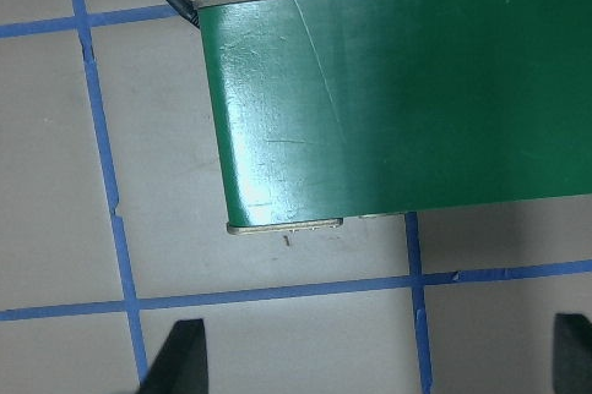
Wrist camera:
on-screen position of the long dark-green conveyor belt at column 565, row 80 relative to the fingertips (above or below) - above
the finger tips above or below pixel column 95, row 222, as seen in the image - below
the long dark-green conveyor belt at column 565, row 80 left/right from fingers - right 14 cm
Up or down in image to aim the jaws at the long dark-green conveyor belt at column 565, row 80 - up
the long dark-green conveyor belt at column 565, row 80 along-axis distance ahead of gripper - 21 cm
